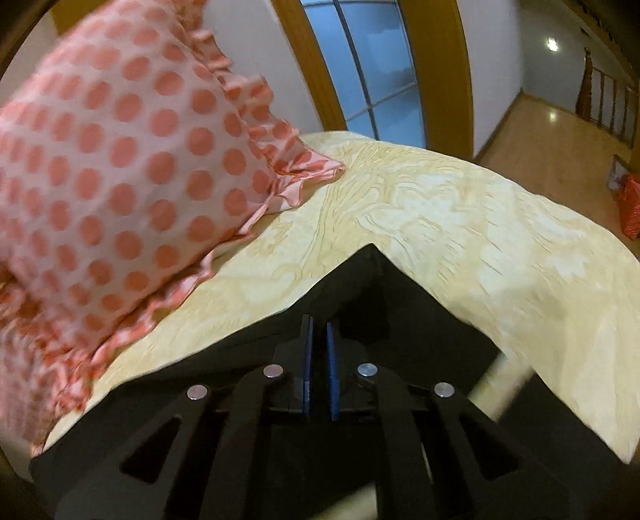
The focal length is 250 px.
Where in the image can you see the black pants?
(371, 288)

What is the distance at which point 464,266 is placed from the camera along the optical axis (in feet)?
0.465

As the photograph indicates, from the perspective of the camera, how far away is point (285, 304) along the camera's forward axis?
17.0 centimetres

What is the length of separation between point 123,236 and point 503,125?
259.6 centimetres

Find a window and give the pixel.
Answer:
(371,67)

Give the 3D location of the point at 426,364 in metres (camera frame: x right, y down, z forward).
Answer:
(0.055, 0.053, 0.110)

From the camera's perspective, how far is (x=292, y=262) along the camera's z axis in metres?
0.193

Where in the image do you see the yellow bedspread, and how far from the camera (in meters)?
(459,223), 0.163 meters

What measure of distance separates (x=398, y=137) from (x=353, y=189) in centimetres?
116.8

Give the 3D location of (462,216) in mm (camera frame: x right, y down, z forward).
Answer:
(110, -34, 166)

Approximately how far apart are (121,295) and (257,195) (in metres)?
0.192

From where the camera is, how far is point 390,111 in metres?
1.035

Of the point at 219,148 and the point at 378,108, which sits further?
the point at 378,108

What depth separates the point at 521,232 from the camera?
13.9cm

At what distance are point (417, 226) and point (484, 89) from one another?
61.69 inches

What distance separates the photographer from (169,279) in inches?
9.12

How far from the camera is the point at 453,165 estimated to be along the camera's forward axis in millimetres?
206

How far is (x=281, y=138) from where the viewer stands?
0.962 feet

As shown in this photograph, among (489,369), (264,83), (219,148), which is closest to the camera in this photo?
(489,369)

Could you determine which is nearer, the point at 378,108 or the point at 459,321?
the point at 459,321
